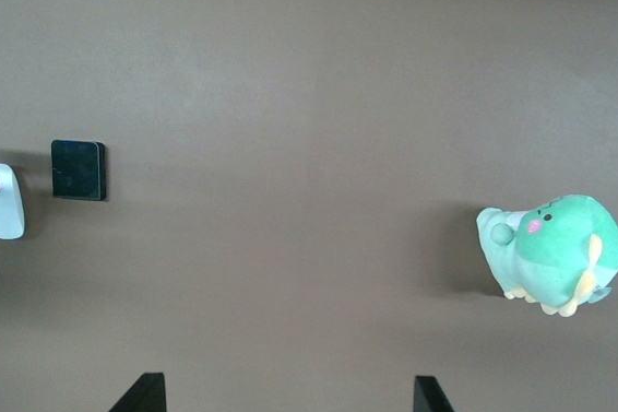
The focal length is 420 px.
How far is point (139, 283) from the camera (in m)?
0.649
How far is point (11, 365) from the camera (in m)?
0.684
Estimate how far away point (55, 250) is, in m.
0.646
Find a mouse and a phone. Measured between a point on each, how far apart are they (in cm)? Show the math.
Mouse: pixel (0, 200), depth: about 60.8 cm
Phone: pixel (78, 171), depth: about 60.9 cm
Gap in the image plane: about 12.1 cm
Depth gap = 60.9 - 60.8 = 0.1 cm
Distance = sqrt(gap in the image plane^2 + depth gap^2) = sqrt(12.1^2 + 0.1^2) = 12.1 cm
